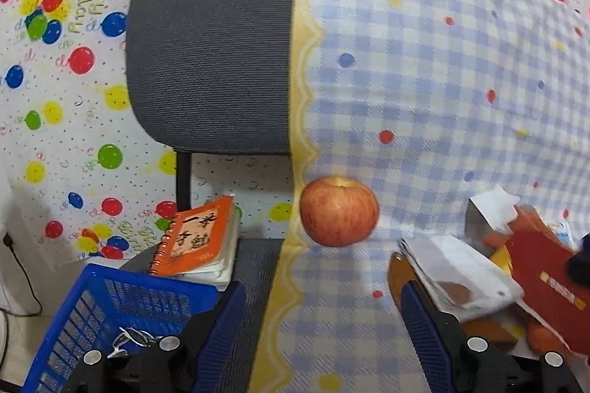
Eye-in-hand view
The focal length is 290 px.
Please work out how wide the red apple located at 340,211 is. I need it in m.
Approx. 0.083 m
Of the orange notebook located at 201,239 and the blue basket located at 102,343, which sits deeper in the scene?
The orange notebook
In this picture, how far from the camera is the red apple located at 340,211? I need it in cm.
Approx. 27.1 cm
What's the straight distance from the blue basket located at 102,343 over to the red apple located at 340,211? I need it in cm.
Approx. 23.7 cm
